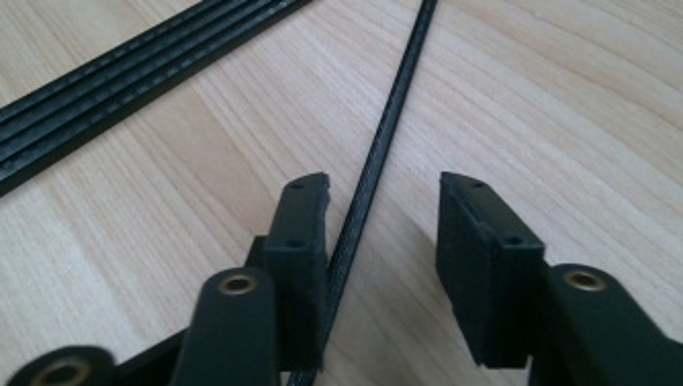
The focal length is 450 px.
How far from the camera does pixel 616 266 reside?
0.110 m

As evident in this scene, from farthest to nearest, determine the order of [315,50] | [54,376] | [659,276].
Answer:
1. [315,50]
2. [659,276]
3. [54,376]

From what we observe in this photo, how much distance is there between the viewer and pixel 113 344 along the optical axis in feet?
0.338

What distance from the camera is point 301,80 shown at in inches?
5.29

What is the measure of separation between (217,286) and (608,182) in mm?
107

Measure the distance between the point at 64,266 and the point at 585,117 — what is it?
0.483 feet

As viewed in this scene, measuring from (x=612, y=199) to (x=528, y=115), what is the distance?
3.2 centimetres

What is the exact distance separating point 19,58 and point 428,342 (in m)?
0.148

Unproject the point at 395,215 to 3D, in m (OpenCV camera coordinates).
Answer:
(0.014, 0.006, 0.116)

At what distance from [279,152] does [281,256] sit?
2.37 inches

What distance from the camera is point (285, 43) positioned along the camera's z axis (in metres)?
0.140

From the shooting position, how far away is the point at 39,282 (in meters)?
0.109

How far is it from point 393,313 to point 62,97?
0.111 m

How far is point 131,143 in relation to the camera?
0.411 feet

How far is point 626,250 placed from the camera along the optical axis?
112 mm

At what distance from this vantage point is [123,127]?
0.419 ft

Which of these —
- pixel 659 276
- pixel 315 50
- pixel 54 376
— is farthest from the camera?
pixel 315 50

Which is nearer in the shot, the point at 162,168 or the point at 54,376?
the point at 54,376

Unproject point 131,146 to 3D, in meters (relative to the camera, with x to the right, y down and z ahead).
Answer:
(-0.059, -0.013, 0.125)

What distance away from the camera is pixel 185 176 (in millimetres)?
121

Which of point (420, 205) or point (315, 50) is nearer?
point (420, 205)

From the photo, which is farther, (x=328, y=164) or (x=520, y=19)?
(x=520, y=19)

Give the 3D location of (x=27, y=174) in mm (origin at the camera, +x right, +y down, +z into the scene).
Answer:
(-85, -5, 120)
